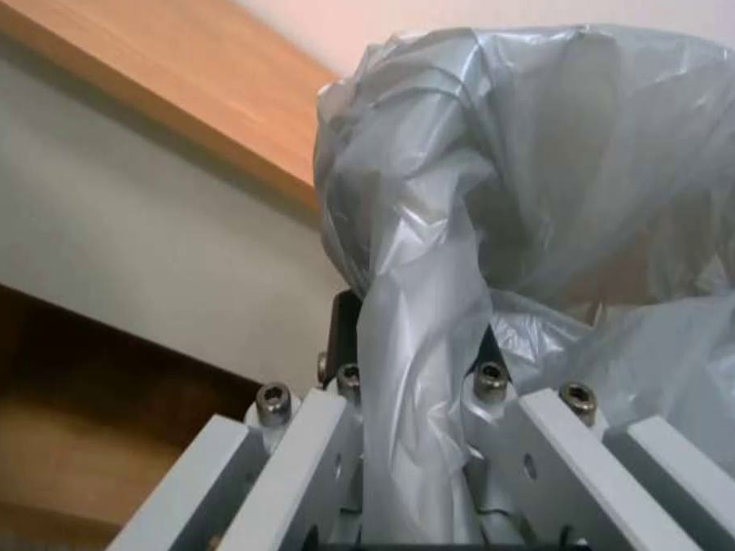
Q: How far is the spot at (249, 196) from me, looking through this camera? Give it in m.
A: 0.269
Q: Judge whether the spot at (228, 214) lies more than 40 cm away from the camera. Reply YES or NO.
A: NO
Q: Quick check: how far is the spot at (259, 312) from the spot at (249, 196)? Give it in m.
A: 0.077
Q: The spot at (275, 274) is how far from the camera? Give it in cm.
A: 29.9
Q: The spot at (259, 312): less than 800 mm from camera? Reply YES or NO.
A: YES
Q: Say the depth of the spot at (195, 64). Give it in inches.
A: 11.4
